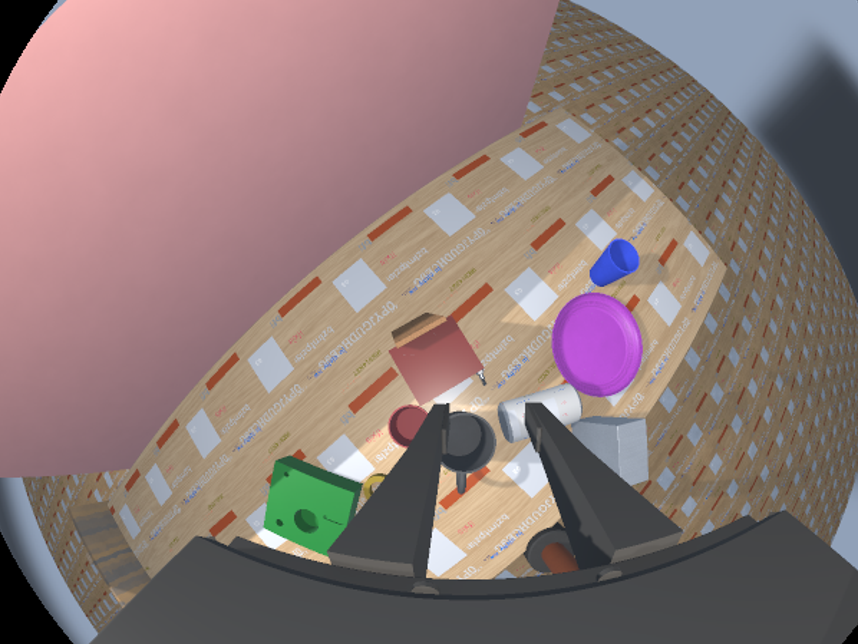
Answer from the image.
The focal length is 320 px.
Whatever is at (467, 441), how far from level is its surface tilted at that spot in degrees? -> 0°.
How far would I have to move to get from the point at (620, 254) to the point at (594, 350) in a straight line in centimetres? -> 18 cm.
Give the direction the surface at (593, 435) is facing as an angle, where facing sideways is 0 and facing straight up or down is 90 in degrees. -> 0°.
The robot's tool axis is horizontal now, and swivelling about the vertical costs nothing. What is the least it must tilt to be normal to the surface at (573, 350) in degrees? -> 90°.
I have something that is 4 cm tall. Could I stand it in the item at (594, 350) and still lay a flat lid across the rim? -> No.
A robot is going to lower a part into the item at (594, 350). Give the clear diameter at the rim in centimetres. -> 19 cm.
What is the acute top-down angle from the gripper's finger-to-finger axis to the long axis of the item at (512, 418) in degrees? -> 14°.
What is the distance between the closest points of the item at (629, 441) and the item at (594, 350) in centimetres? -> 3 cm.
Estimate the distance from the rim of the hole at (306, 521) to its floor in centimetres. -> 3 cm.
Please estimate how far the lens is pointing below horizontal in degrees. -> 76°.
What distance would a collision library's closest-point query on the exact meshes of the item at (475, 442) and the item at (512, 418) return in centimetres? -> 3 cm.
